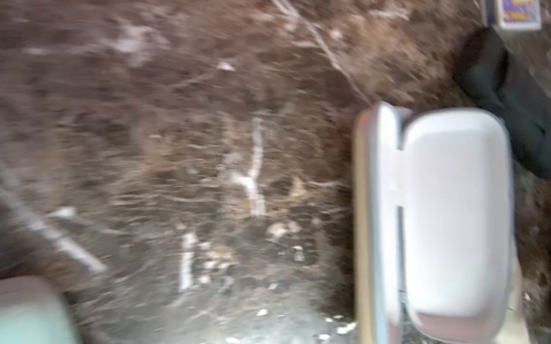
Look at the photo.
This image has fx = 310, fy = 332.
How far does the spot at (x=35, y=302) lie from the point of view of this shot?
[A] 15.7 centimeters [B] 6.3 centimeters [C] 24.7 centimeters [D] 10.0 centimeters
[A]

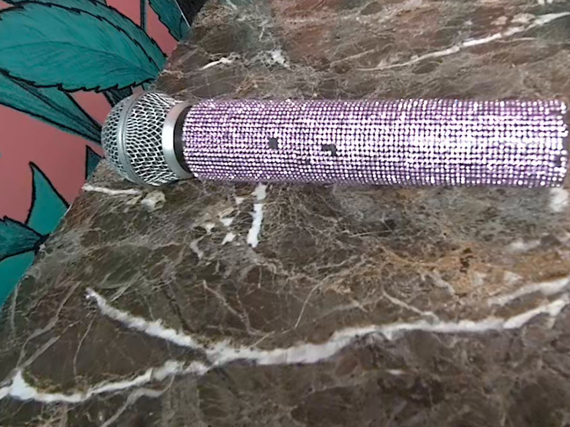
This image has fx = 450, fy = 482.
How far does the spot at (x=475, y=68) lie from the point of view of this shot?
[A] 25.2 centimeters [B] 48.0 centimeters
[A]

